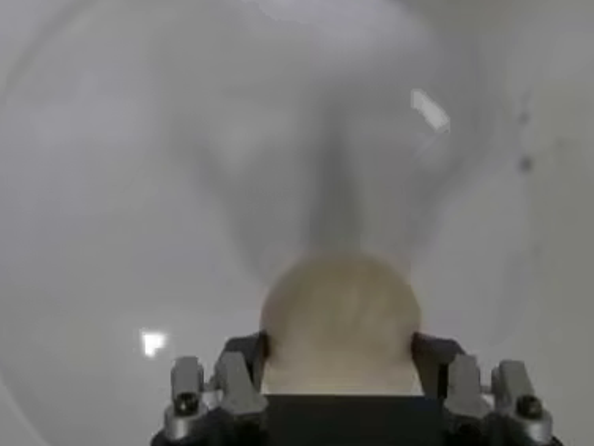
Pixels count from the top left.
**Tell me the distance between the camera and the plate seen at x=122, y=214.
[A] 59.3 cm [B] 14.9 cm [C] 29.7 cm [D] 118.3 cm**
C

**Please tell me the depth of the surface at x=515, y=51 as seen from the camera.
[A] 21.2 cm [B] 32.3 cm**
B

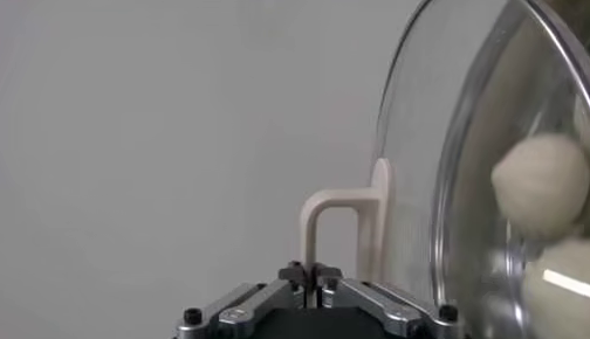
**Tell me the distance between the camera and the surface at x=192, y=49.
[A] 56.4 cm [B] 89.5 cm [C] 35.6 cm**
A

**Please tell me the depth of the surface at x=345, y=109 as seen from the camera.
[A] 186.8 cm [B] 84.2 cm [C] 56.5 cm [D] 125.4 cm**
C

